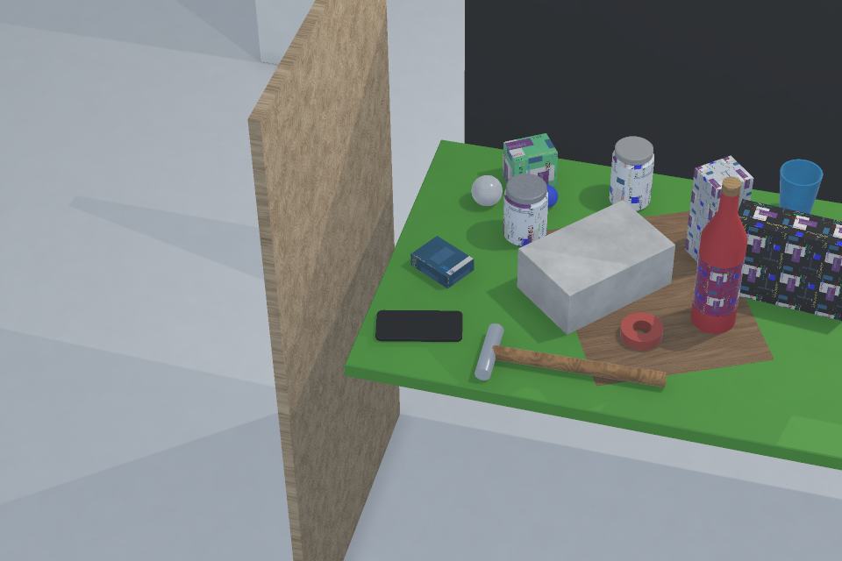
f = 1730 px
How far back from the lens is the box near [531, 158] (feet)? Answer: 10.4
If I'm looking through this camera, how far away is the cup near [799, 185] (feet)? Answer: 10.0
How far is the box near [531, 158] from the jar near [525, 209] (feet)? Answer: 0.5
